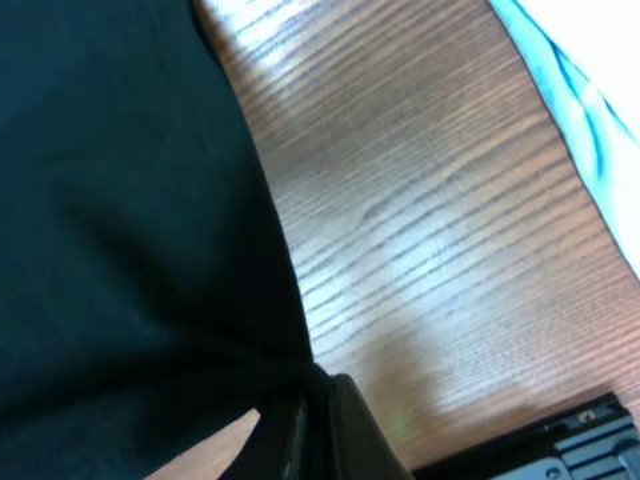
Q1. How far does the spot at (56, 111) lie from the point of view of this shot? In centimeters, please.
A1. ~19 cm

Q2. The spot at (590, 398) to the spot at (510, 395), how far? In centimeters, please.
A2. ~6 cm

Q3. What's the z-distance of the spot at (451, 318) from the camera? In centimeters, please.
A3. ~26 cm

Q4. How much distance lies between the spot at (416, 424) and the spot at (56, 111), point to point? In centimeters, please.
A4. ~28 cm

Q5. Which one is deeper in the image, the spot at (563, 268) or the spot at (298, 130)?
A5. the spot at (563, 268)

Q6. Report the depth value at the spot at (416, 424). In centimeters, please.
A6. ~30 cm

